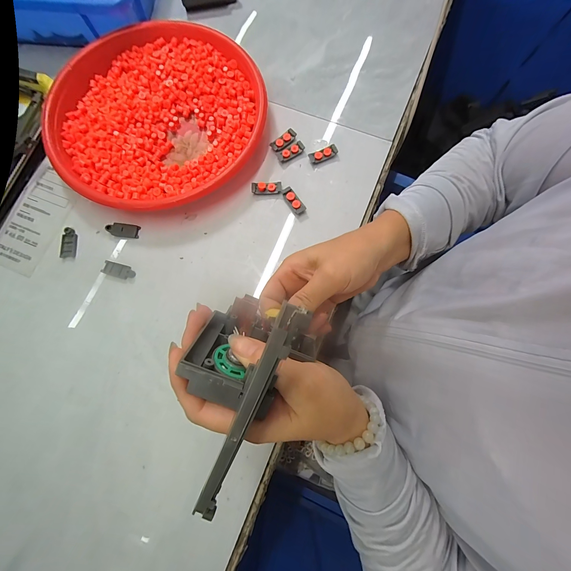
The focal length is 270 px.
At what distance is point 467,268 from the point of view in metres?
0.214

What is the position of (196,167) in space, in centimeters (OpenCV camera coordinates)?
(-10.3, -13.6, 31.4)

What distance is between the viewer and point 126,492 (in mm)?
259

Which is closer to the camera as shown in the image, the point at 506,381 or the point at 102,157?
the point at 506,381

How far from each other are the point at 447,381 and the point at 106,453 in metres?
0.318

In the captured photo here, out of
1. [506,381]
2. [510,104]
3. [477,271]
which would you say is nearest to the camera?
[506,381]

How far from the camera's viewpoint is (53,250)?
1.019 feet

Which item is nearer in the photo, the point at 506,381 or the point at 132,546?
the point at 506,381

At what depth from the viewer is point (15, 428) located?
27.4 centimetres

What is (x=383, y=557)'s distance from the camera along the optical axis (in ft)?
0.693

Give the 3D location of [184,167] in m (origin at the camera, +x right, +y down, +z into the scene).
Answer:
(-0.118, -0.138, 0.316)

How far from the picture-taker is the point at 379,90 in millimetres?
354

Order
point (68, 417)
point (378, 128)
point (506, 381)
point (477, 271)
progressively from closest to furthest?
point (506, 381), point (477, 271), point (68, 417), point (378, 128)

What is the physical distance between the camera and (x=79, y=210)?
0.321 meters

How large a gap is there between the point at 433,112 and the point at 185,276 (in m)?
0.768

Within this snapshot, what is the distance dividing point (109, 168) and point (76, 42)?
227 millimetres

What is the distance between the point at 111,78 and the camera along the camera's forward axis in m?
0.351

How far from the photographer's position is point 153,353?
28.6 cm

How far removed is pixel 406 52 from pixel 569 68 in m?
0.507

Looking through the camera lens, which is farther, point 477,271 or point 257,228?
point 257,228

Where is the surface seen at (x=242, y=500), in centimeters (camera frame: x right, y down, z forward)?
(-4.0, 20.2, 25.4)

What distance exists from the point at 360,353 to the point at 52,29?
1.851ft

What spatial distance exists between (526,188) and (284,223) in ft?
0.736
